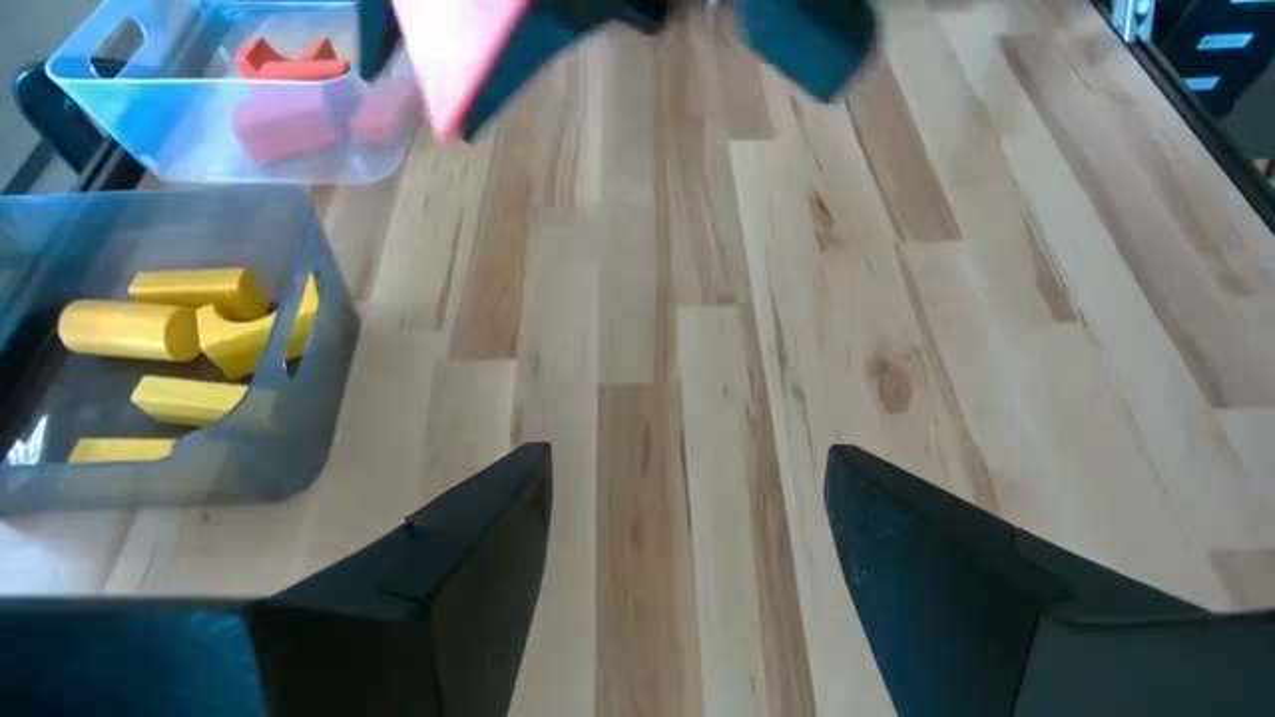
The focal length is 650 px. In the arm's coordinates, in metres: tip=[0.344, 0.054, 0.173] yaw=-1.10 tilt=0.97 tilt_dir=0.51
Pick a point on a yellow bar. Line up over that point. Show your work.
Yellow bar: at (184, 401)
Going straight down, the gripper lands at: (692, 676)
Gap right in the picture ≈ -0.242 m
Gap up in the picture ≈ 0.116 m
Picture right, in the arm's axes = (cos(yaw), sin(yaw)) = (cos(-1.10), sin(-1.10)) = (0.454, -0.891)
Picture up, in the arm's axes = (-sin(yaw), cos(yaw)) = (0.891, 0.454)
Move = gap right × picture right + gap up × picture up = -0.242 × (0.454, -0.891) + 0.116 × (0.891, 0.454) = (-0.007, 0.268) m
New position = tip + move = (0.344, 0.054) + (-0.007, 0.268) = (0.337, 0.322) m
Distance to move = √((-0.007)² + 0.268²) = 0.268 m
Lined up before the move (within 0.02 m)? 0.268 ≥ 0.02, so no
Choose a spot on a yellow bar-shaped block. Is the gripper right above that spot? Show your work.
Yellow bar-shaped block: at (126, 329)
Going straight down, the gripper lands at: (692, 676)
Gap right in the picture ≈ -0.289 m
Gap up in the picture ≈ 0.159 m
Picture right, in the arm's axes = (cos(yaw), sin(yaw)) = (cos(-1.10), sin(-1.10)) = (0.454, -0.891)
Picture up, in the arm's axes = (-sin(yaw), cos(yaw)) = (0.891, 0.454)
Move = gap right × picture right + gap up × picture up = -0.289 × (0.454, -0.891) + 0.159 × (0.891, 0.454) = (0.010, 0.330) m
New position = tip + move = (0.344, 0.054) + (0.010, 0.330) = (0.354, 0.384) m
Distance to move = √(0.010² + 0.330²) = 0.330 m
Lined up (within 0.02 m)? 0.330 ≥ 0.02, so no
